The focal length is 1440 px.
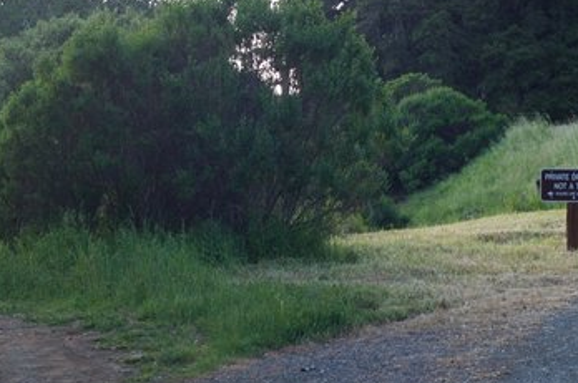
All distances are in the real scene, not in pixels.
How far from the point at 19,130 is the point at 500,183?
61.2 feet

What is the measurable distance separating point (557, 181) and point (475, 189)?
1969 cm

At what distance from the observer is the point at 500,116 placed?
153 feet

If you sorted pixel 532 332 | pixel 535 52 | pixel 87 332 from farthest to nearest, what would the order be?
pixel 535 52 > pixel 87 332 > pixel 532 332

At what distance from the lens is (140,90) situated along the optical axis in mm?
16214

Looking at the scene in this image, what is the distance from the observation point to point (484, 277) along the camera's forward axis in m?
13.4

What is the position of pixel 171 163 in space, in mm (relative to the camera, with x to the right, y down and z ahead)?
(-1321, -318, 16377)

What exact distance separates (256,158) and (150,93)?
1.42 m

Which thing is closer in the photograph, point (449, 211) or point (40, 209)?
point (40, 209)

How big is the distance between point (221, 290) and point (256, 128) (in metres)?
3.83

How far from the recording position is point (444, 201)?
35.3m

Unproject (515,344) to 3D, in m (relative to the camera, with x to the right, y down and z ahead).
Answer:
(1.56, 1.05, 9.85)

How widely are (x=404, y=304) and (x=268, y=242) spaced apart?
14.9 feet

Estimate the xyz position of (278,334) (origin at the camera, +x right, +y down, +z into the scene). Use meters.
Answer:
(-0.08, 1.08, 10.92)

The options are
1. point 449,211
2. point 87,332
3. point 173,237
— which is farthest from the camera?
point 449,211

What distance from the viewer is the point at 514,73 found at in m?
57.7

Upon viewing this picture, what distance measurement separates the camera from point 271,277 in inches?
547

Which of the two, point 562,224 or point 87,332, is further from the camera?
point 562,224

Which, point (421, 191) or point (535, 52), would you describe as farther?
point (535, 52)

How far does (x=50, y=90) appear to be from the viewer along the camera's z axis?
16.3 metres

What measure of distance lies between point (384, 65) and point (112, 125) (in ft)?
147

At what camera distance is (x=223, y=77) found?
1619 centimetres

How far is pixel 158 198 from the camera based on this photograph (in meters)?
16.5
